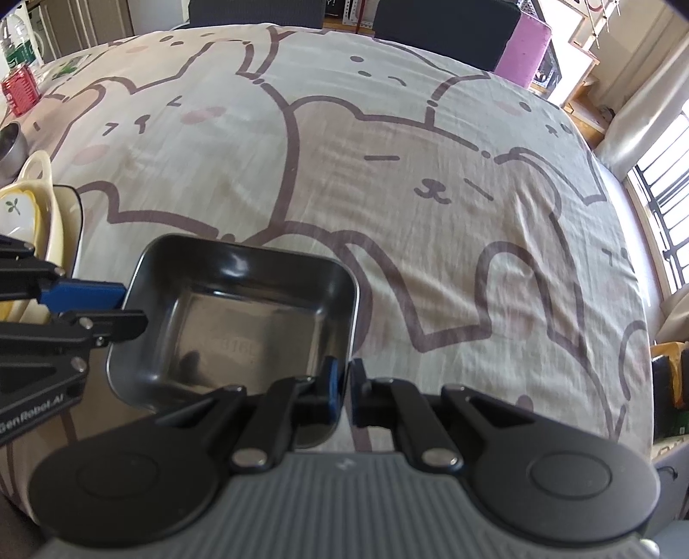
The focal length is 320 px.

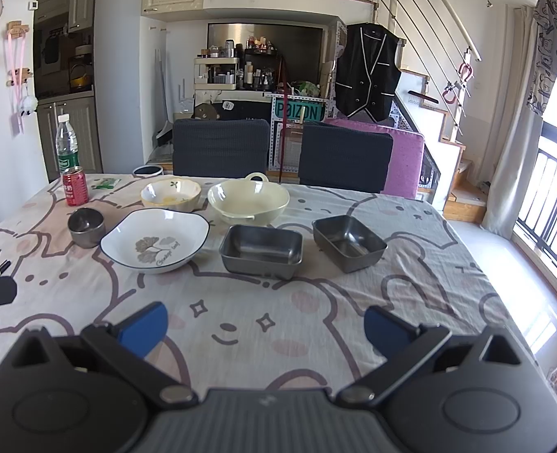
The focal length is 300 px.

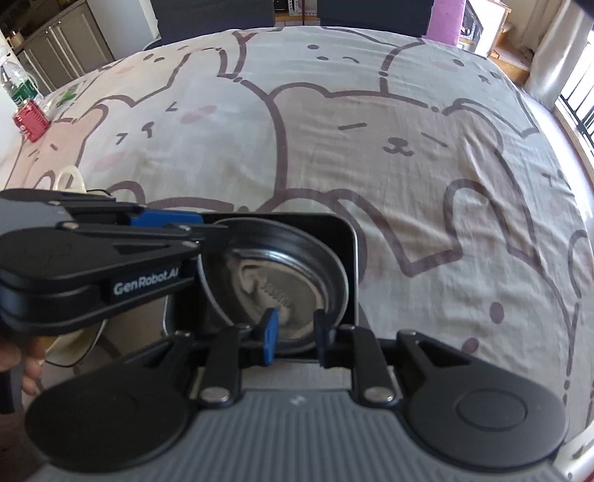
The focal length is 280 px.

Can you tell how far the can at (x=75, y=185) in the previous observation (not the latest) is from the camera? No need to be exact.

about 66 cm

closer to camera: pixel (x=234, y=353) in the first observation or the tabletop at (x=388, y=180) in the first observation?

pixel (x=234, y=353) in the first observation

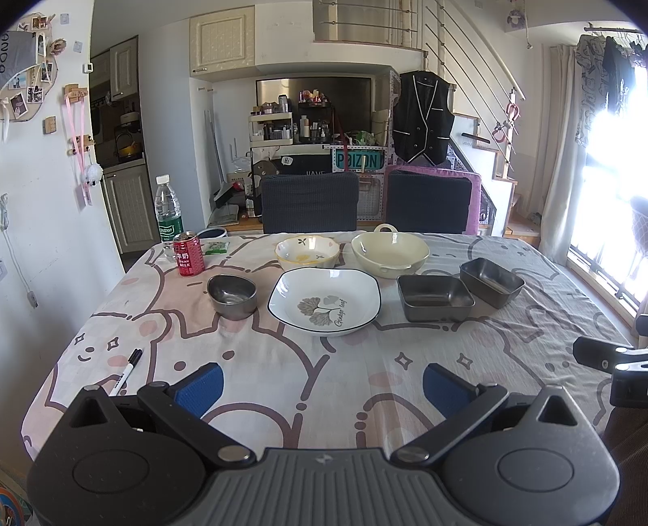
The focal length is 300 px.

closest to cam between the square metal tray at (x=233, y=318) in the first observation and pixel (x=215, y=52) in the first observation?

the square metal tray at (x=233, y=318) in the first observation

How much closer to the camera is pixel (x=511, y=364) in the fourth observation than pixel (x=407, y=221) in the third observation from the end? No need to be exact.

32 cm

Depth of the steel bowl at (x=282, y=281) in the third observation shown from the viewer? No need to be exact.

about 16 cm

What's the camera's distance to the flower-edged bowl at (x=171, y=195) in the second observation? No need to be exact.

about 75 cm

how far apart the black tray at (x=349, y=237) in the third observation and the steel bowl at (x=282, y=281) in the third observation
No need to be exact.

about 7 cm

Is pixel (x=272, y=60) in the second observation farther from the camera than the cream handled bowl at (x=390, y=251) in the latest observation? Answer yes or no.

yes

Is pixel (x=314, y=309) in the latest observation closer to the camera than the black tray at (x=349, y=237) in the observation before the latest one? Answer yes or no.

no

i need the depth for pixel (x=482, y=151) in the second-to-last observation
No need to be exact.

about 28 cm

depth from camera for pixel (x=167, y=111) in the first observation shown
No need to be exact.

about 29 cm

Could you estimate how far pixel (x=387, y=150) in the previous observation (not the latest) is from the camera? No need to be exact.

about 29 cm

